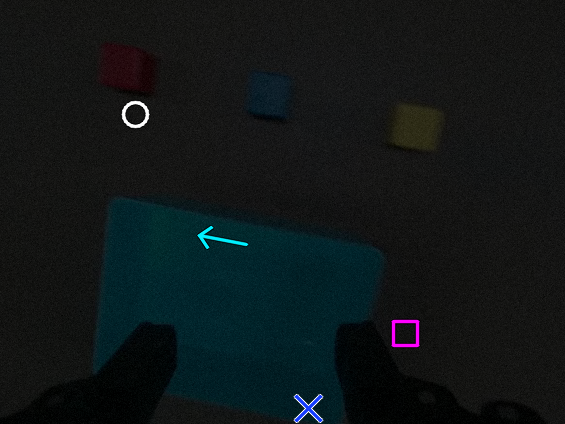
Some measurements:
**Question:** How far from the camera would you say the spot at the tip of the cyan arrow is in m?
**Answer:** 0.535 meters

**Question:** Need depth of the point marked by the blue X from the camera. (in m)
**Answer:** 0.490 meters

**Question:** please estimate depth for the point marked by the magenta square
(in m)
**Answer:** 0.549 meters

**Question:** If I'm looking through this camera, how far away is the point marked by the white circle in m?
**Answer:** 0.508 meters

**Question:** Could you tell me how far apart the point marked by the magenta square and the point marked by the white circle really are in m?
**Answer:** 0.494 meters

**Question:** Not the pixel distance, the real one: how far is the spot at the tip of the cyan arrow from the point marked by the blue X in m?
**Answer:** 0.276 meters

